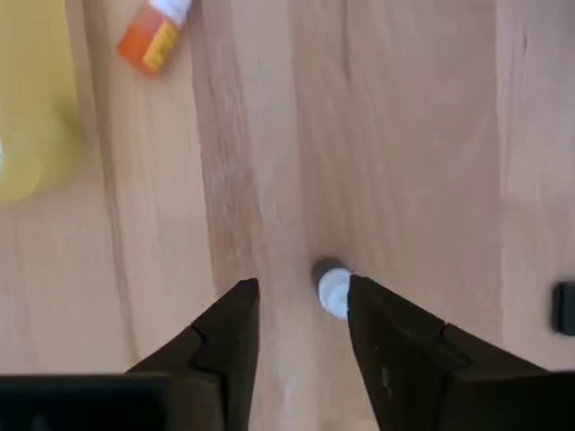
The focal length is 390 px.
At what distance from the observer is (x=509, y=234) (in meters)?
0.194

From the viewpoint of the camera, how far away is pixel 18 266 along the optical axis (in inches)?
7.08

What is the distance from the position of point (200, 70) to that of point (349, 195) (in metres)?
0.091

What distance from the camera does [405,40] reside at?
0.598 ft

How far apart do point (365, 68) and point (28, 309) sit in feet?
0.656

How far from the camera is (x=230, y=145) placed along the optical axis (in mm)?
181

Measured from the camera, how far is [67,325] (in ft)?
0.603

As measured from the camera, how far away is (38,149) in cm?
17.3

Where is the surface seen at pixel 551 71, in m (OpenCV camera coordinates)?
(0.123, -0.068, 0.188)

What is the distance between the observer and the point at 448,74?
0.185 meters

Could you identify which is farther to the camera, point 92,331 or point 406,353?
point 92,331

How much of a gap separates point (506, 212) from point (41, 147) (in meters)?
0.223

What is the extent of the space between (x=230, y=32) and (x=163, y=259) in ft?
0.362

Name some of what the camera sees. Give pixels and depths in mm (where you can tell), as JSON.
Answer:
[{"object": "small upright bottle", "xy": [333, 291]}, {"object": "orange bottle", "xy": [152, 29], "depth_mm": 162}]

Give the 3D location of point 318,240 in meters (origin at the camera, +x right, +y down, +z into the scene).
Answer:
(0.014, 0.012, 0.188)

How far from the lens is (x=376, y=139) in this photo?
186 millimetres

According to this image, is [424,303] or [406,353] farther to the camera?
[424,303]
